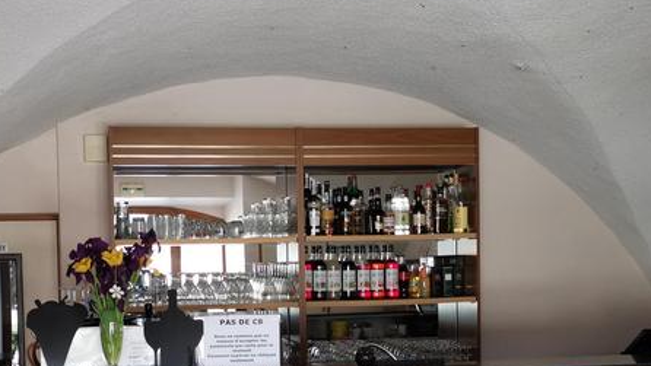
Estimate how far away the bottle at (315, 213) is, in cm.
522.0
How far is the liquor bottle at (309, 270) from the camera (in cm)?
524.4
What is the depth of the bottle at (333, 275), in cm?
500.6
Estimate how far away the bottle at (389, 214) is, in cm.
510.0
